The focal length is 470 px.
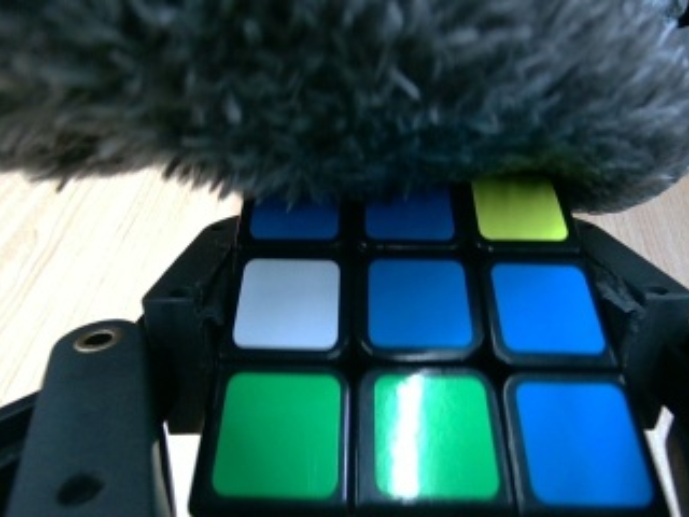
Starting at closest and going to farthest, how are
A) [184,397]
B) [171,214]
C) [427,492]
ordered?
[427,492]
[184,397]
[171,214]

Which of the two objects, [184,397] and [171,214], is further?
[171,214]

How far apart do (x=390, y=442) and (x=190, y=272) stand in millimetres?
43

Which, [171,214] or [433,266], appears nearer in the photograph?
[433,266]

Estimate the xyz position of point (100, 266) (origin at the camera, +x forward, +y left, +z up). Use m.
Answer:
(0.252, 0.129, -0.004)

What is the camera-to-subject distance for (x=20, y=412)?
2.61 inches

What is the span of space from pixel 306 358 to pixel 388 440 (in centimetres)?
1.6

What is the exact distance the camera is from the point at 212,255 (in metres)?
0.085

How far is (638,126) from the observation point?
0.085 metres

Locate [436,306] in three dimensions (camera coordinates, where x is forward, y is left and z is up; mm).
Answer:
(72, -14, -8)

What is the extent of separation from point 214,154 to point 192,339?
0.101 feet

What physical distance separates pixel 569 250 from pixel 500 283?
14 millimetres

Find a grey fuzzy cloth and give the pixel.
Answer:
[319, 87]

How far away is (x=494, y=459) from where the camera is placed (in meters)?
0.058

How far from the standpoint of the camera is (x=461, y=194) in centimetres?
8.5

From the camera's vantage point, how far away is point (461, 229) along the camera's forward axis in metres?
0.081

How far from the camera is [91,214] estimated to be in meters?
0.280

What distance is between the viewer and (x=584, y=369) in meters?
0.065
